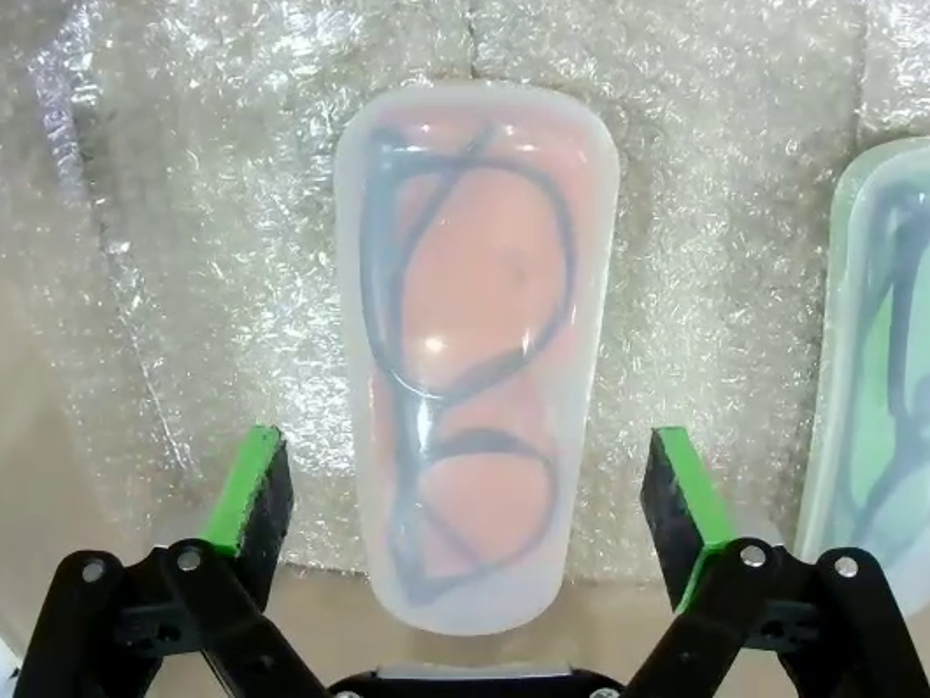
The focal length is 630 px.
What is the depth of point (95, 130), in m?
0.158
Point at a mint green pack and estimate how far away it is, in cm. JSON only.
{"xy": [908, 356], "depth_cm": 14.0}
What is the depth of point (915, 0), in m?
0.124
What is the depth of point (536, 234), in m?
0.162
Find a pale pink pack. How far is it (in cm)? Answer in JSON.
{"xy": [474, 339], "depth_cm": 17.3}
